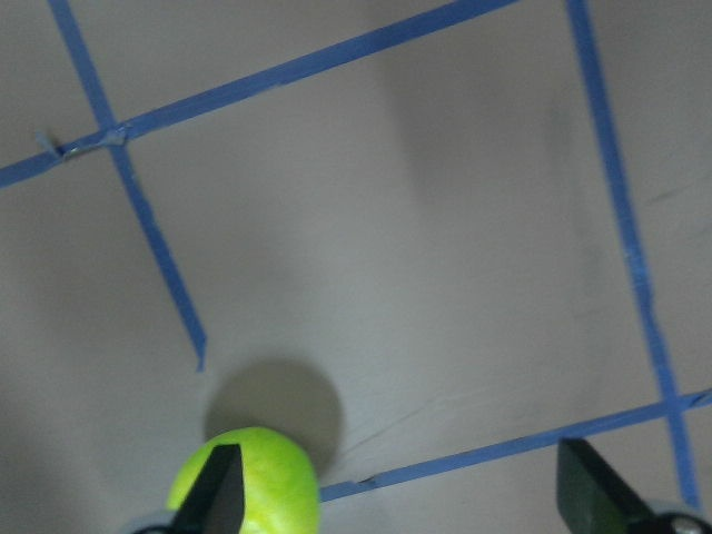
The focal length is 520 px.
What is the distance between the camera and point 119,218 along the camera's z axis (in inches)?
11.05

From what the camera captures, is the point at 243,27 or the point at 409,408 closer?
the point at 243,27

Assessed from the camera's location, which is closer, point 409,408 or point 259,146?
point 259,146

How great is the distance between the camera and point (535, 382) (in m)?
0.29

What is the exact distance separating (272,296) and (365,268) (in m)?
0.05

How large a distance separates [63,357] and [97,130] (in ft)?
0.44

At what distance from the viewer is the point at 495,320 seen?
0.931 feet

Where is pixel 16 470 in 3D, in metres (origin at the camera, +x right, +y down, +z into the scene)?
(-0.217, 0.129, 0.326)

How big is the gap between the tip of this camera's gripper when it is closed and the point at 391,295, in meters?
0.13

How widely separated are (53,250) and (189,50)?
0.13m

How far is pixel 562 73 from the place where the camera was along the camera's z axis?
251mm

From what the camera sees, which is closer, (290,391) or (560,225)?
(560,225)

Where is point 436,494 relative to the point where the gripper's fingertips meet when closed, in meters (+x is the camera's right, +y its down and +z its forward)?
(0.036, 0.080, 0.153)

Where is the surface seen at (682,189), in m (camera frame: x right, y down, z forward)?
(0.164, -0.039, 0.262)

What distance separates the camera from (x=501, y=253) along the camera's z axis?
0.27m

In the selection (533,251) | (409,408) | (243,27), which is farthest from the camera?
(409,408)

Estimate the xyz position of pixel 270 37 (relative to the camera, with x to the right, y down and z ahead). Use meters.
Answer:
(-0.043, -0.113, 0.254)

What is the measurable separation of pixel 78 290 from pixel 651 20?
0.33 metres

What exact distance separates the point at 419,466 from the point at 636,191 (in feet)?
0.64

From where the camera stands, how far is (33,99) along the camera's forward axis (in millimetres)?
267

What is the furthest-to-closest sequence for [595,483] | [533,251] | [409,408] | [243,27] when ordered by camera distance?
1. [409,408]
2. [533,251]
3. [243,27]
4. [595,483]

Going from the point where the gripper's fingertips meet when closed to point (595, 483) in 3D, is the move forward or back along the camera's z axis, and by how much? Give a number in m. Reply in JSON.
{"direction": "back", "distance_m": 0.040}

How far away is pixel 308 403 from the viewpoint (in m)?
0.30

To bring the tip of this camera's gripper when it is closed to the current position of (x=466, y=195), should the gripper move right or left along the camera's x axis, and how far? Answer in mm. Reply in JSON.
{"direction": "right", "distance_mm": 44}

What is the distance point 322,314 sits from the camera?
0.946ft

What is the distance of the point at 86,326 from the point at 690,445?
35.5cm

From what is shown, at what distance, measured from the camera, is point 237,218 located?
0.28 metres
